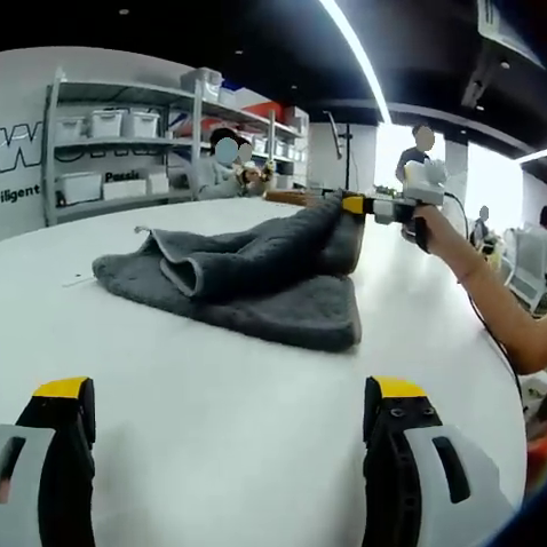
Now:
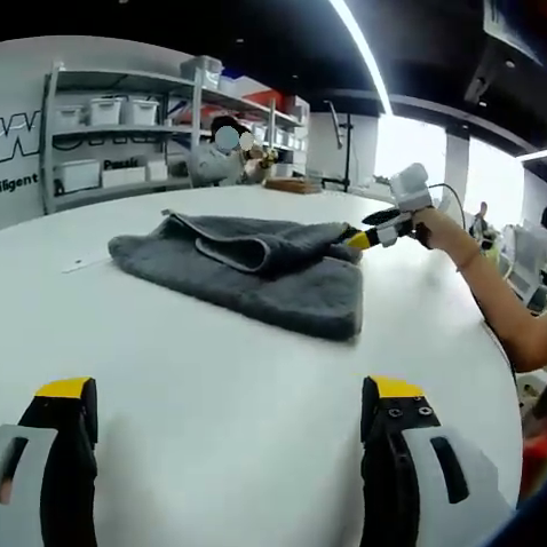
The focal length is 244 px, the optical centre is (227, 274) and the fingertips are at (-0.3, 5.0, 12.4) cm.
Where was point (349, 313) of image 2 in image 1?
[348, 324]
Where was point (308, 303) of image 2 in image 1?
[304, 316]
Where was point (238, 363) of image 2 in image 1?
[235, 380]
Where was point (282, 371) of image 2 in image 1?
[279, 384]
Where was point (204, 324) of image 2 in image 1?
[197, 342]
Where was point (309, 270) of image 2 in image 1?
[304, 283]
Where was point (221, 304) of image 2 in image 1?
[217, 324]
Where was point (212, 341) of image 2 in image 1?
[207, 360]
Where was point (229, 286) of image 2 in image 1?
[222, 304]
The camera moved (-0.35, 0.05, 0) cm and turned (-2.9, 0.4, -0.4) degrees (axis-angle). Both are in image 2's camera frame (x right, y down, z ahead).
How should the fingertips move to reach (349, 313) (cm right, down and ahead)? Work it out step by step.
Match in image 1: (348, 324)
Lens distortion: too large to triangulate
Depth by eye ≈ 20.0 cm
Right of the camera ≈ 11.0 cm
Down from the camera ≈ 3.5 cm
Offset = (right, down, depth) - fingertips = (11.0, 3.5, 20.0) - (-0.3, 5.0, 12.4) = (11.3, -1.5, 7.6) cm
Between the fingers? no
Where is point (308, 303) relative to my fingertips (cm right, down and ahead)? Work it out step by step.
Match in image 1: (304, 316)
Lens distortion: small
With the camera's turn undone = (304, 316) rotated by (2.9, -0.4, 0.4) degrees = (301, 304)
Parallax in x = 301 - 308 = -7 px, too small to triangulate
Depth by eye ≈ 22.4 cm
Right of the camera ≈ 7.7 cm
Down from the camera ≈ 2.8 cm
Offset = (right, down, depth) - fingertips = (7.7, 2.8, 22.4) - (-0.3, 5.0, 12.4) = (8.0, -2.2, 10.0) cm
Between the fingers? no
